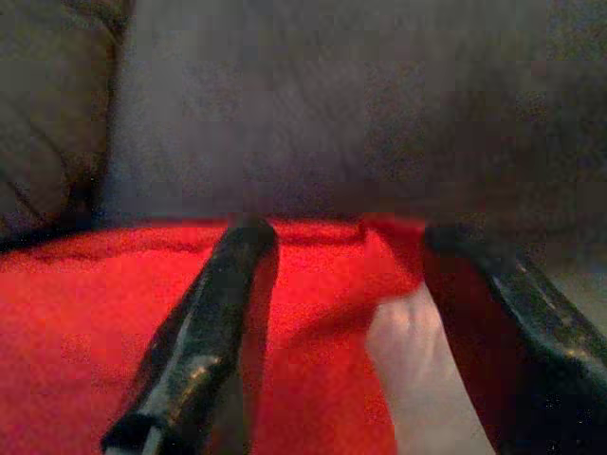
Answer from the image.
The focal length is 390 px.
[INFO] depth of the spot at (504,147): 17.5 centimeters
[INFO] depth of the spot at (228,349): 5.8 centimeters
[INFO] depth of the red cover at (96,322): 15.6 centimeters
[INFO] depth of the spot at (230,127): 20.4 centimeters
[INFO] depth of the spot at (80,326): 15.6 centimeters
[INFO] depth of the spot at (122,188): 22.4 centimeters
